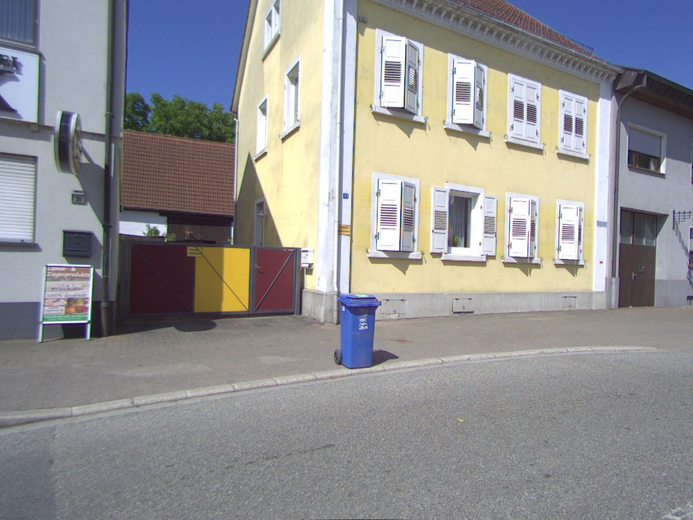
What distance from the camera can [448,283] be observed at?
10.5 meters

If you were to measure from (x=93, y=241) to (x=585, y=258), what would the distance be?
1288cm

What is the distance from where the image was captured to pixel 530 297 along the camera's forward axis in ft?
38.6

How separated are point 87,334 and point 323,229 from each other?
454cm

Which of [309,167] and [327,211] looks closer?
[327,211]

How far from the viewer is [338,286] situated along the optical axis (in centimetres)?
918

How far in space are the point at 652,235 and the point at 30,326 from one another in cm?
1797

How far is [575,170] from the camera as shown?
12.7 meters

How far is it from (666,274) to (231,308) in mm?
15233

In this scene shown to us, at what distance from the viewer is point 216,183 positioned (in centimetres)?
2955

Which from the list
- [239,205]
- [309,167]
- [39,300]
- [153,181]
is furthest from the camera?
[153,181]

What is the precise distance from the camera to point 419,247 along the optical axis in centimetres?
1010

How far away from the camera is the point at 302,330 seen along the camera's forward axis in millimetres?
8082

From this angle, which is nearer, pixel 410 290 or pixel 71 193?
pixel 71 193

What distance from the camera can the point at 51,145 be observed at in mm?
5756

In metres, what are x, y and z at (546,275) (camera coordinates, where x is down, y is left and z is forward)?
(0.43, -5.82, 12.14)

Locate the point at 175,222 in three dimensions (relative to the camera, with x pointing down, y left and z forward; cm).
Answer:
(-223, 1064, 2713)

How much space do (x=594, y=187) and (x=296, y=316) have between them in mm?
10040

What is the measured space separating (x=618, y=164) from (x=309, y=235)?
417 inches

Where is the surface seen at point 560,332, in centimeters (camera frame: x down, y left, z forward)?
(138, -426, 830)

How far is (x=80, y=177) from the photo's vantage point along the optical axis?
6957 mm

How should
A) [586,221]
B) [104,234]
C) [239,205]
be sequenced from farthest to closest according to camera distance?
[239,205] → [586,221] → [104,234]

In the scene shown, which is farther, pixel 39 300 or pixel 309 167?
pixel 309 167
